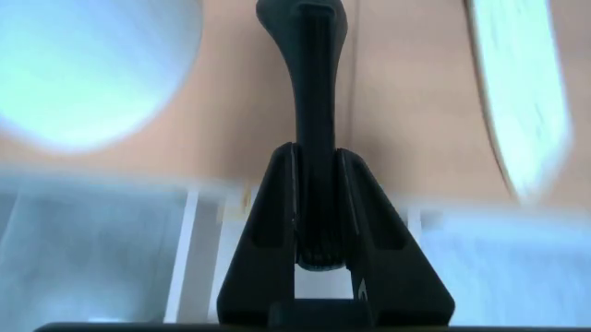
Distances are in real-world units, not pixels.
Query: Measure the straight-line distance from the spot at pixel [273, 106] to the spot at pixel [105, 155]. Tell me briefly.
Result: Roughly 12.3 cm in a straight line.
Query: Please verify whether the lens is less than 10 cm from the spot at pixel [476, 100].
Result: No
Query: How far does the spot at pixel [105, 155] lie from the point of view of this shot? Tell me briefly.
Result: Somewhere near 21.0 cm.
Query: Which one is deeper in the image, the spot at pixel [119, 302] or the spot at pixel [423, 192]? Tell me briefly.
Result: The spot at pixel [119, 302] is further.
Query: what is distance of the spot at pixel [193, 126] to the camera
Tell me briefly.
Result: 21.4 cm, roughly.
Query: Find the real distance, not the image one, between the spot at pixel [424, 184] and the spot at pixel [476, 100]. Tell me briefly.
Result: I get 7.4 cm.
Query: Camera-to-spot at pixel [273, 106] range? Tell me briefly.
Result: Around 21.6 cm.
Query: does the spot at pixel [424, 184] sit further than 9 cm away from the lens
Result: Yes
